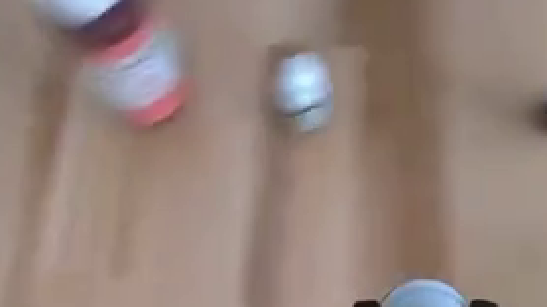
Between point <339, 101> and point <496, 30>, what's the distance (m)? 0.087 meters
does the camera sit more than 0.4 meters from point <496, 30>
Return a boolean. false
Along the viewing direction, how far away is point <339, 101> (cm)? 30.1 centimeters
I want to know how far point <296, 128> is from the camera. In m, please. 0.296 meters
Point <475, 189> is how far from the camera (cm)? 27.8 centimeters
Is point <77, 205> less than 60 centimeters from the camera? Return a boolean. true
